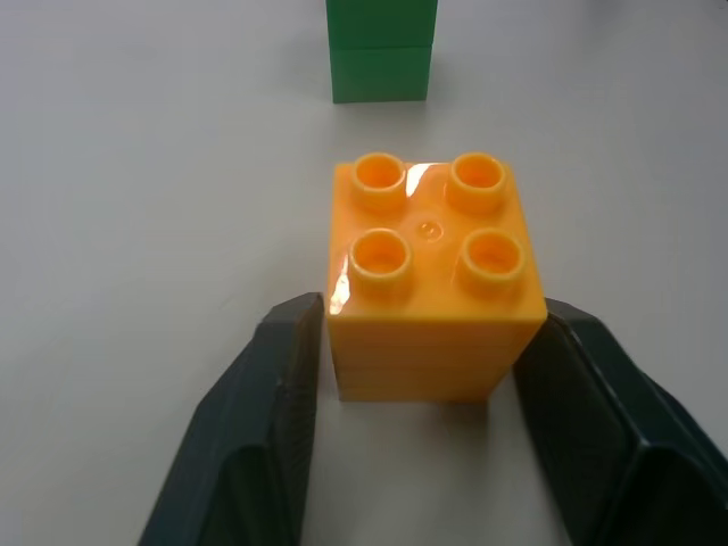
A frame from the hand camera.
Input: Is the breadth of the orange-yellow cube smaller than 2.1 cm?
Output: nope
Input: Measure the orange-yellow cube for me, longest side. Answer in centimetres. Leave out the unit.
Output: 4.6
Input: What is the distance between the camera and the orange-yellow cube? Answer in centimetres. Leave out the unit.
Output: 6.9
